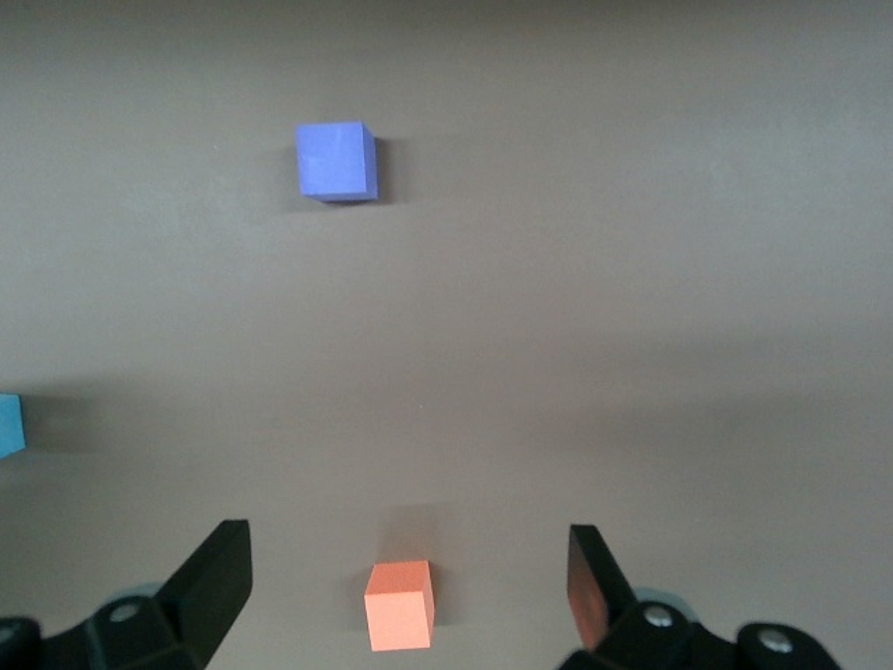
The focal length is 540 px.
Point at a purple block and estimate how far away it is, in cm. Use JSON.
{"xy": [335, 161], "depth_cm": 47.2}
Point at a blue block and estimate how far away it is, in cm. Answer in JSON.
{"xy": [9, 423], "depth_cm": 56.6}
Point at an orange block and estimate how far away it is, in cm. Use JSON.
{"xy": [399, 605], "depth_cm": 53.8}
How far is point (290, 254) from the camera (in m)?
0.547
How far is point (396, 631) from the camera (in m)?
0.541
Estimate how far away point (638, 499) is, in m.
0.572
